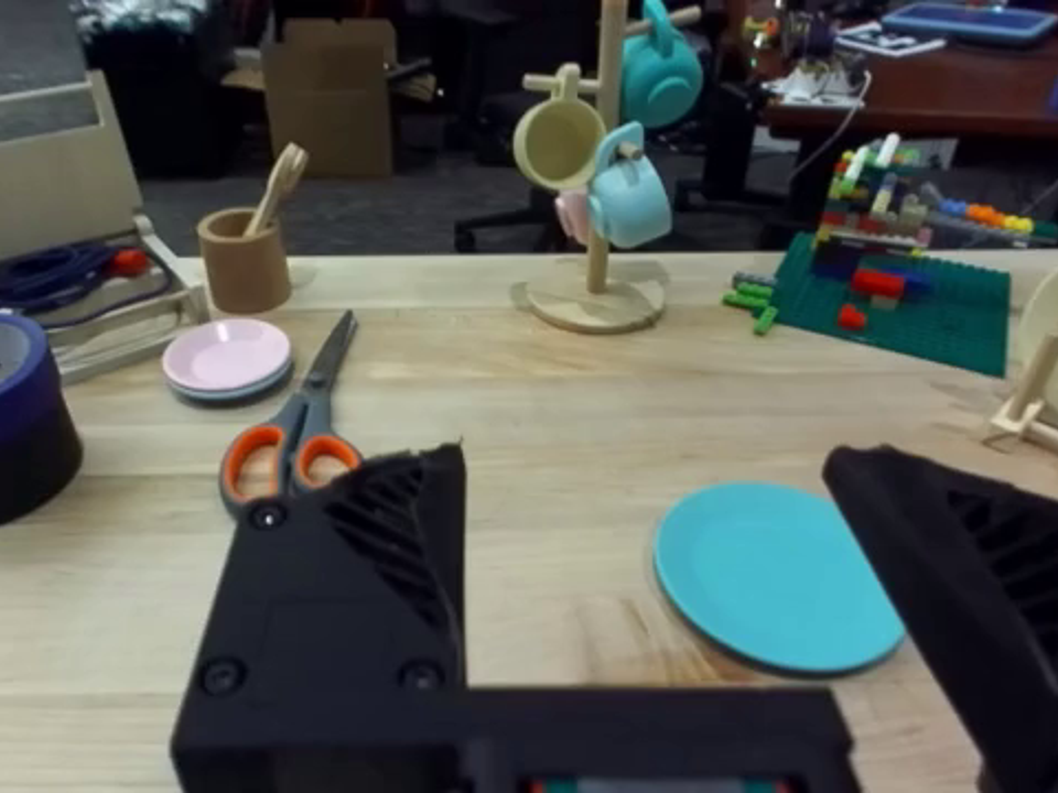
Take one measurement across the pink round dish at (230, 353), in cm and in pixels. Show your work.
Physical span ≈ 7.9 cm
Opposite edges: (164, 355), (289, 355)
Span in the image = 289 - 164 = 125 px
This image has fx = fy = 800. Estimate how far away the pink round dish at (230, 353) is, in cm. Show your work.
Depth = focal length · physical span / span in the image = 800 · 7.9 / 125 = 50.6 cm
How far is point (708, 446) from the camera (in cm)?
46.3
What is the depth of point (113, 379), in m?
0.52
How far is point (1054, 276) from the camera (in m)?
0.45
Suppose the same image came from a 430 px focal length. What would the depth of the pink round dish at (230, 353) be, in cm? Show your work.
Depth = focal length · physical span / span in the image = 430 · 7.9 / 125 = 27.2 cm
